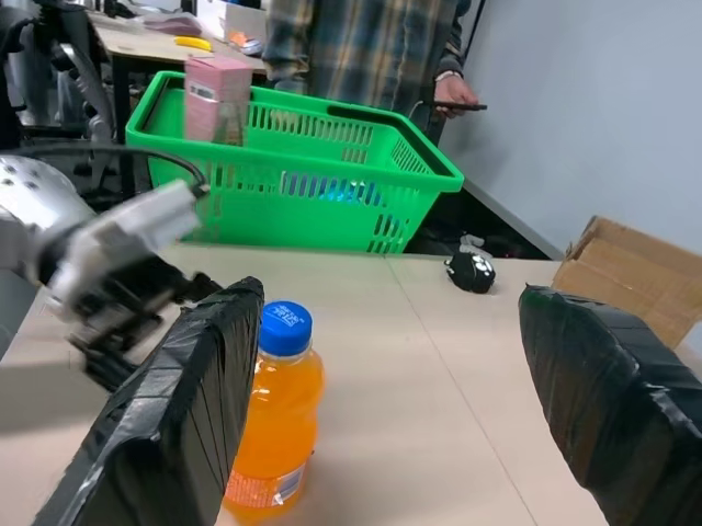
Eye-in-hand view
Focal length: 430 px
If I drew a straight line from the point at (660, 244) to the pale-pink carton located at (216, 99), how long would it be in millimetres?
Approx. 556 mm
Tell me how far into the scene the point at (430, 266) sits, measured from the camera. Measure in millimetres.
Approx. 593 mm
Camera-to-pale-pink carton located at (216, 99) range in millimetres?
Approx. 502 mm
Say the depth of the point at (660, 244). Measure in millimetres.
Approx. 508 mm
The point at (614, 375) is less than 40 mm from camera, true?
No
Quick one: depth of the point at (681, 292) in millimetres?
Approx. 434 mm
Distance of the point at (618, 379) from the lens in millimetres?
Approx. 65 mm
